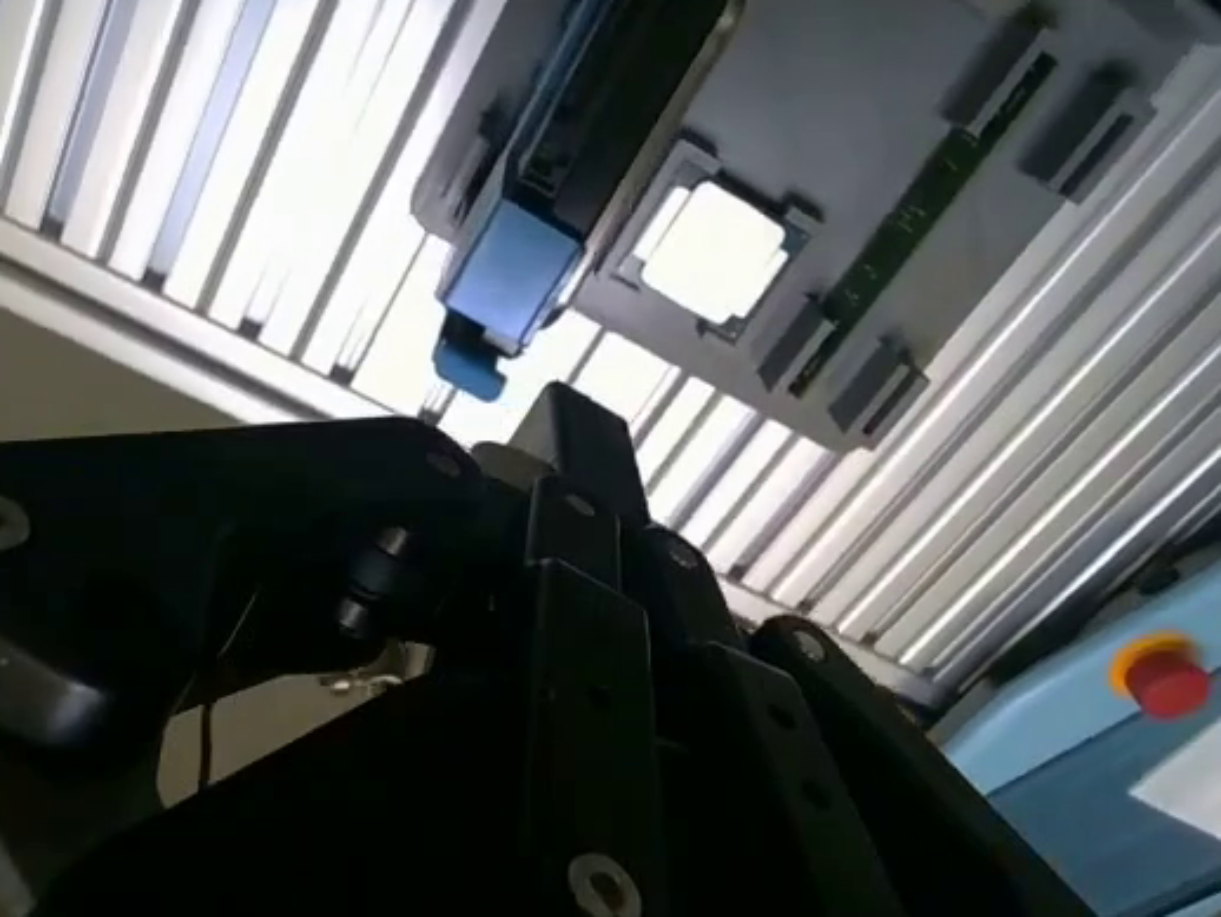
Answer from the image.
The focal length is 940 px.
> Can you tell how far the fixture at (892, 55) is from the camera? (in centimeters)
31.0 centimeters
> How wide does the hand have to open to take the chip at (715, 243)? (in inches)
1.7 inches
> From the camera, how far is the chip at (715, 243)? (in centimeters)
32.8 centimeters
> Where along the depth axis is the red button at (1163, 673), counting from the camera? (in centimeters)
38.6 centimeters
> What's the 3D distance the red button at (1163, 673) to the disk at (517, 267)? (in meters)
0.352 meters
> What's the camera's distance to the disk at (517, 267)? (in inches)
7.6 inches
